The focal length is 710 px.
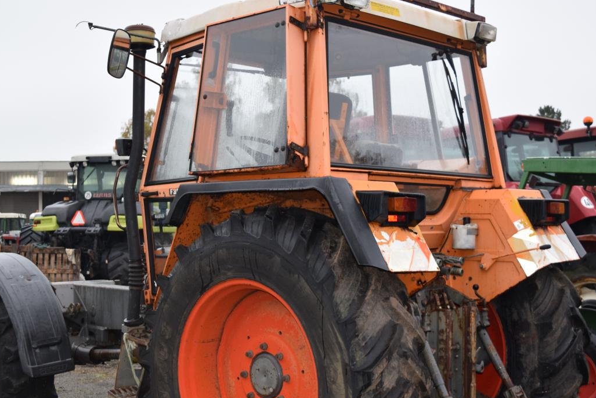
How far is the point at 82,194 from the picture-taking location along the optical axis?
572 inches

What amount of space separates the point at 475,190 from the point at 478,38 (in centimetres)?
86

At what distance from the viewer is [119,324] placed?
514cm

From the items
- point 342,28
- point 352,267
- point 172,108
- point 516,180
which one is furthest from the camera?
point 516,180

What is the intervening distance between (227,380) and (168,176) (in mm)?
1328

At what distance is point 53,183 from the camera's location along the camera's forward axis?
4561 centimetres

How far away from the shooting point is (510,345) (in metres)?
3.85

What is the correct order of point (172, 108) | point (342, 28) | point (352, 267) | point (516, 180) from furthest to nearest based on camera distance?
point (516, 180), point (172, 108), point (342, 28), point (352, 267)

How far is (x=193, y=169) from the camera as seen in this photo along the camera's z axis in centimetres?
378

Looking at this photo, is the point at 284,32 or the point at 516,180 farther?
the point at 516,180

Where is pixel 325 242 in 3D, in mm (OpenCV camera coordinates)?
(117, 185, 3013)

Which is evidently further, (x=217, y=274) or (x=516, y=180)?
(x=516, y=180)

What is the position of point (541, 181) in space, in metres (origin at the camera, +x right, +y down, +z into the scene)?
(3.19, -0.22, 9.47)

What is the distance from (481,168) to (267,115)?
1411mm

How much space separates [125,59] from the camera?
12.9 ft

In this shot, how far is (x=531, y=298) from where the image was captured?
3.81 meters

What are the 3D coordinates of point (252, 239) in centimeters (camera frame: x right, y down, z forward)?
(-21, 19, 322)

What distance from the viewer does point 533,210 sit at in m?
3.81

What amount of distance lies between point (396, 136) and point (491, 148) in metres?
0.74

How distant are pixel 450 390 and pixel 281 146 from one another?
4.73 ft

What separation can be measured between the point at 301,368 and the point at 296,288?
0.42 meters

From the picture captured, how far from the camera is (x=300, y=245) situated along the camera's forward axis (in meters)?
3.03

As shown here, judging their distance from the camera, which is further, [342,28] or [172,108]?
[172,108]
